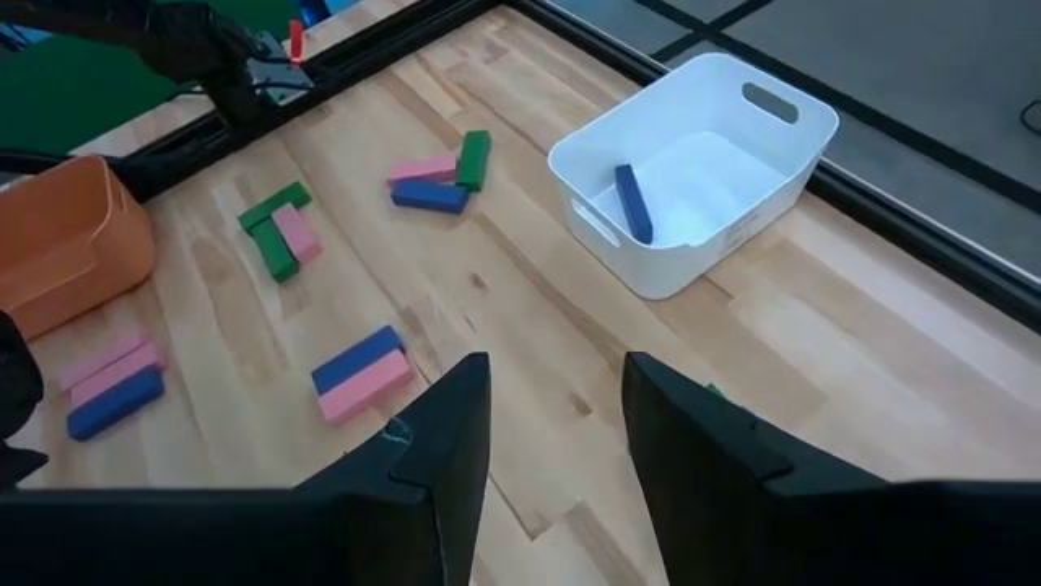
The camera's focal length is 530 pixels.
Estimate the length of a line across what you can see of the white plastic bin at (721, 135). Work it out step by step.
True span ≈ 15.3 cm
Opposite edges: (642, 90), (751, 235)
Span in pixels = √((751 − 642)² + (235 − 90)²) = 181 px
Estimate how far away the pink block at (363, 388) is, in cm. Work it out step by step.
True span ≈ 7.5 cm
Opposite edges: (322, 414), (407, 362)
Span in pixels = √((407 − 322)² + (414 − 362)²) = 100 px
Distance = focal length × true span / span in pixels = 530 × 7.5 / 100 = 39.8 cm
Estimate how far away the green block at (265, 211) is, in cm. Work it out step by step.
True span ≈ 7.5 cm
Opposite edges: (240, 224), (307, 190)
Span in pixels = √((307 − 240)² + (224 − 190)²) = 75 px
Distance = focal length × true span / span in pixels = 530 × 7.5 / 75 = 53.0 cm
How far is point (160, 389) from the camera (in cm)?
45.7
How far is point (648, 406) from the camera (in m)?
0.09
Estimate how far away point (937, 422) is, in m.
0.34
